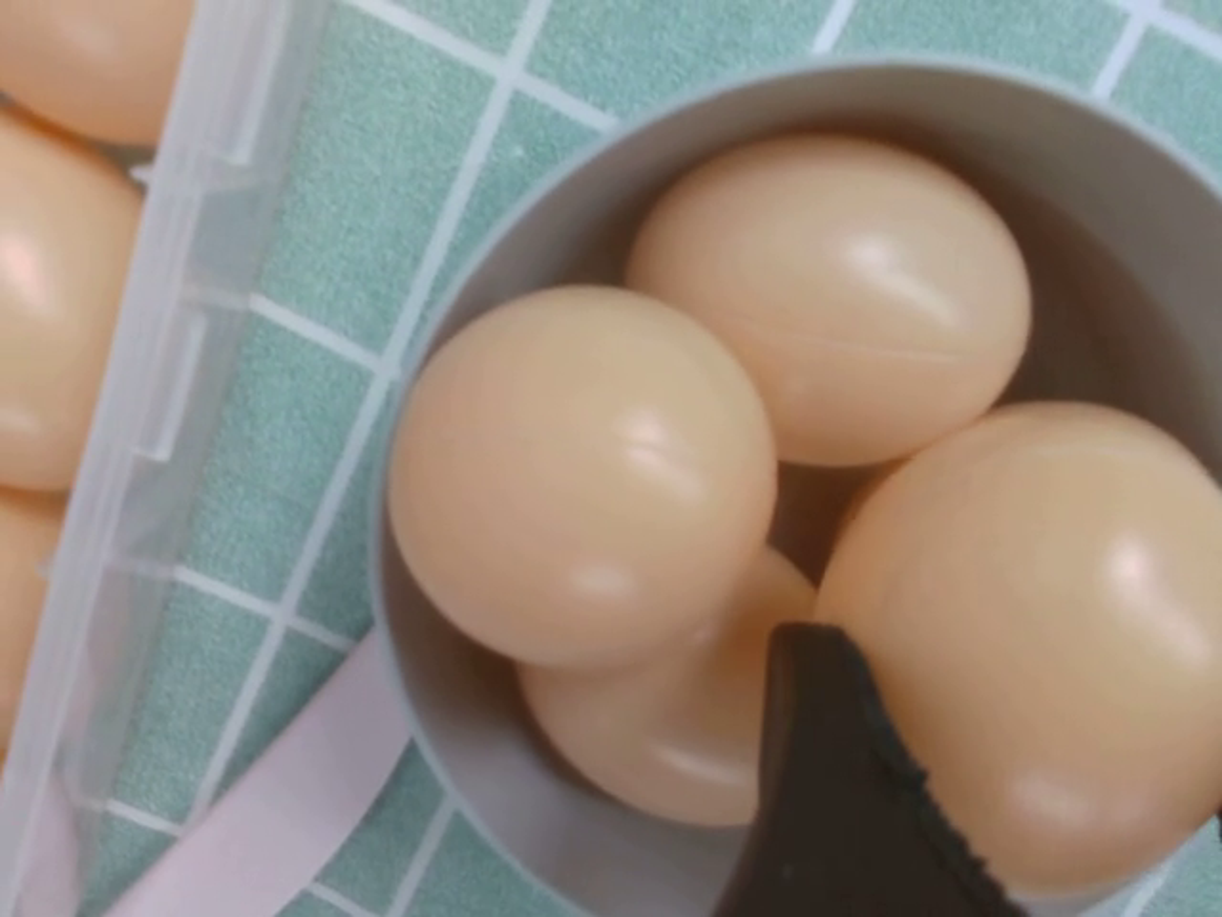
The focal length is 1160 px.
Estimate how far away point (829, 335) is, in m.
0.14
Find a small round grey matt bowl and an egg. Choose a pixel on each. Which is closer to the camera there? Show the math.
Small round grey matt bowl: at (1114, 218), depth ≈ 15.1 cm
Egg: at (583, 463), depth ≈ 11.7 cm
Compare the depths: 11.7 < 15.1
Closer: egg
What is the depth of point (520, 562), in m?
0.12
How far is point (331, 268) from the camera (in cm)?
18.5
